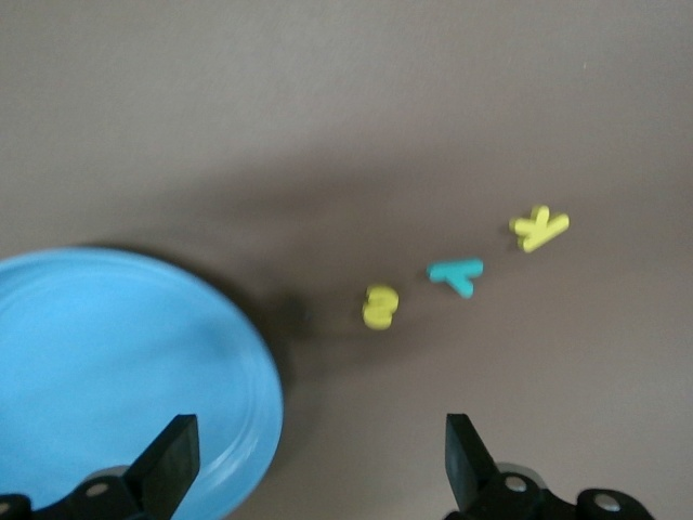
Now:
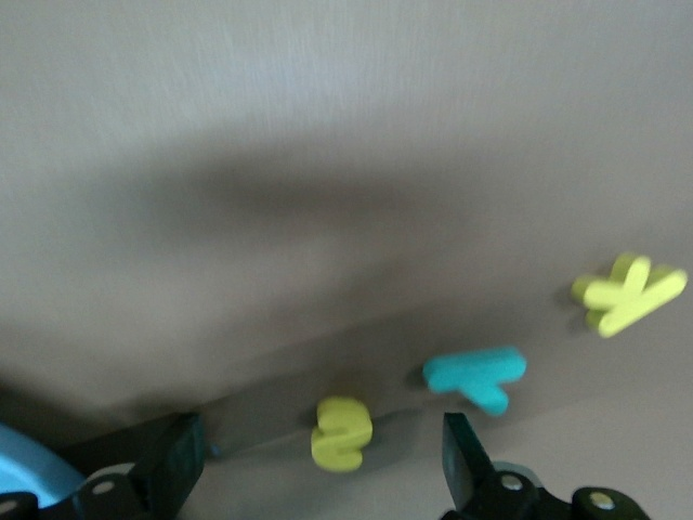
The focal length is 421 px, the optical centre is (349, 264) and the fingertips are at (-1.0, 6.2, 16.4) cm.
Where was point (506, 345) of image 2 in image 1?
[472, 256]
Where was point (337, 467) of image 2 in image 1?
[378, 325]
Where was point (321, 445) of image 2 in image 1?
[369, 312]
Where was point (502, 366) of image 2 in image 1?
[470, 268]
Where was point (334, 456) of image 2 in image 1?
[376, 319]
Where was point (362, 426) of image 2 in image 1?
[392, 300]
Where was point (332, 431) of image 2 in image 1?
[375, 304]
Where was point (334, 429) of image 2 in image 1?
[377, 301]
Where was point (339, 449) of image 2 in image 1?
[379, 314]
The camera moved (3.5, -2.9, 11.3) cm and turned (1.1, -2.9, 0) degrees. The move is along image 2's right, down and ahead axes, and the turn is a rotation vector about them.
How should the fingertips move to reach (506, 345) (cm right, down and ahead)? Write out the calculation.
Match in image 1: (472, 256)
Lens distortion: small
Corrected for the turn = (472, 256) rotated by (-1.1, 2.9, 0) degrees = (495, 264)
Parallax in y = 264 - 345 = -81 px
Pixels from centre = 264 - 264 = 0 px
Depth = (focal length * move down - pixels from centre * move ahead) / parallax = (421 * (-2.9) - 0 * 11.3) / (-81) = (-1220.9 - 0) / (-81) = -1220.9 / (-81) = 15.1 cm
Right of the camera = (x - centre x) * depth / focal length = (506 - 349) * 15.1 / 421 = 5.6 cm
Down from the camera = (y - centre y) * depth / focal length = (345 - 264) * 15.1 / 421 = 2.9 cm
From the fingertips = (right, down, depth) - fingertips = (5.6, 2.9, 15.1) - (-1.0, 6.2, 16.4) = (6.6, -3.3, -1.3) cm
Between the fingers? no
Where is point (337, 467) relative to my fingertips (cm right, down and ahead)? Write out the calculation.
Match in image 1: (378, 325)
Lens distortion: small
Corrected for the turn = (378, 325) rotated by (-1.1, 2.9, 0) degrees = (400, 334)
Parallax in y = 334 - 467 = -133 px
Pixels from centre = 334 - 264 = 70 px
Depth = (focal length * move down - pixels from centre * move ahead) / parallax = (421 * (-2.9) - 70 * 11.3) / (-133) = (-1220.9 - 791) / (-133) = -2011.9 / (-133) = 15.1 cm
Right of the camera = (x - centre x) * depth / focal length = (337 - 349) * 15.1 / 421 = -0.4 cm
Down from the camera = (y - centre y) * depth / focal length = (467 - 264) * 15.1 / 421 = 7.3 cm
From the fingertips = (right, down, depth) - fingertips = (-0.4, 7.3, 15.1) - (-1.0, 6.2, 16.4) = (0.6, 1.1, -1.3) cm
Between the fingers? yes
